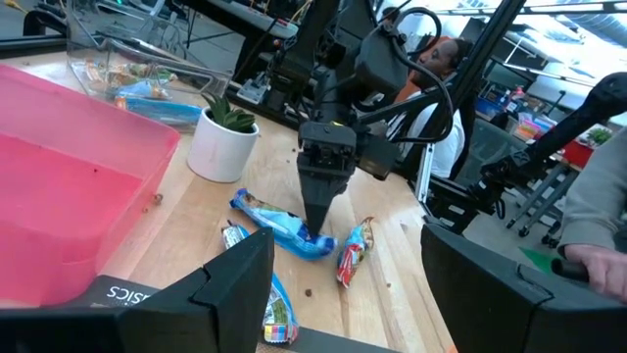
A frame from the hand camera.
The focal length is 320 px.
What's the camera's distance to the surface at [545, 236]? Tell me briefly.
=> Close to 4.18 m.
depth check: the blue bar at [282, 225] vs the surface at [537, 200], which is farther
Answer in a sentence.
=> The surface at [537, 200] is further away.
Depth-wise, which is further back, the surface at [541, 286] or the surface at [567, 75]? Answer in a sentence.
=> My answer is the surface at [567, 75].
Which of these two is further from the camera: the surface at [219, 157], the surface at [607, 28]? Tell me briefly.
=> The surface at [607, 28], I'd say.
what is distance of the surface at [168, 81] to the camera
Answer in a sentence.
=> That's 0.49 m.
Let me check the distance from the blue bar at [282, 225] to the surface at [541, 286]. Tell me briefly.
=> About 0.31 m, straight-line.
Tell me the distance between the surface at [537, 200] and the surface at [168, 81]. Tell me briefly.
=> Straight line: 4.70 m.
